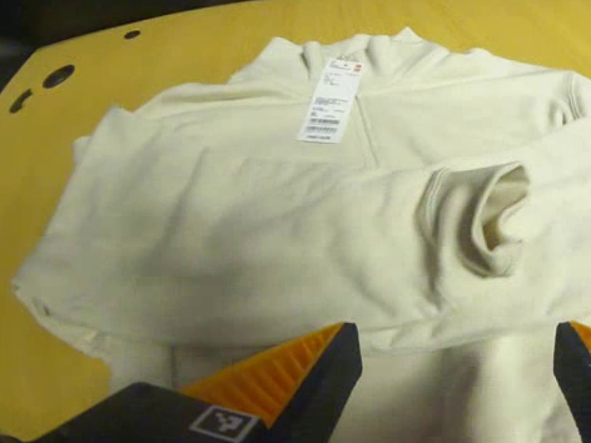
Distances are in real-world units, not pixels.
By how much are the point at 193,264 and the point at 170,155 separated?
116 millimetres

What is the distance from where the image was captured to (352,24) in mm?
453

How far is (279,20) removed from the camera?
48.6 cm

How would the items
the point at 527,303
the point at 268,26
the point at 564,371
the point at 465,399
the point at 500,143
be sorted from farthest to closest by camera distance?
the point at 268,26 > the point at 500,143 > the point at 527,303 > the point at 465,399 > the point at 564,371

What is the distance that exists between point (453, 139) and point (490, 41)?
0.727 feet

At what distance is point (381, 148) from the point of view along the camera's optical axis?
298mm

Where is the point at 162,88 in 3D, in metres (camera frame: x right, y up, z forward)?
(-0.165, 0.157, 0.425)

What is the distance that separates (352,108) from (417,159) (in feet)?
0.289

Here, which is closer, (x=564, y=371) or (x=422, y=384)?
(x=564, y=371)

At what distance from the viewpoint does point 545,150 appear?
0.266m

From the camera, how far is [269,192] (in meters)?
0.277

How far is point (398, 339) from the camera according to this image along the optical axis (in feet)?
0.644

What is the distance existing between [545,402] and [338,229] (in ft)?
0.508

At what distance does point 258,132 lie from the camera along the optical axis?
0.329 meters

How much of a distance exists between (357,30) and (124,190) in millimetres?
348

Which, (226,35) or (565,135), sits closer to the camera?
(565,135)

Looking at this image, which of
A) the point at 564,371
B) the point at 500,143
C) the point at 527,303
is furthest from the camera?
the point at 500,143

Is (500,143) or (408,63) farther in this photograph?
(408,63)

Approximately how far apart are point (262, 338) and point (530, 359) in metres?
0.139

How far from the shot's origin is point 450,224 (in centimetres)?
19.2

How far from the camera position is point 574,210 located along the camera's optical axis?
0.747 feet

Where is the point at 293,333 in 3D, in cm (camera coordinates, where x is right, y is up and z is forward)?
(-0.5, -6.6, 20.6)

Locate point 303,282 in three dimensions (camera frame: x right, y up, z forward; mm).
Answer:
(3, -37, 218)
